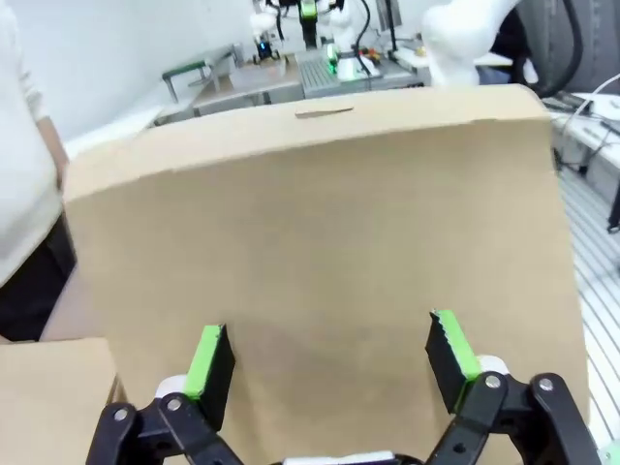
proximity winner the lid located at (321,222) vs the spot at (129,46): lid located at (321,222)
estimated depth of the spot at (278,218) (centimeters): 13
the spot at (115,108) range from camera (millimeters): 2542
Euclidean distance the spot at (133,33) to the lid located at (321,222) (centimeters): 378
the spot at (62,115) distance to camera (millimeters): 1920
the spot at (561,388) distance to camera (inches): 3
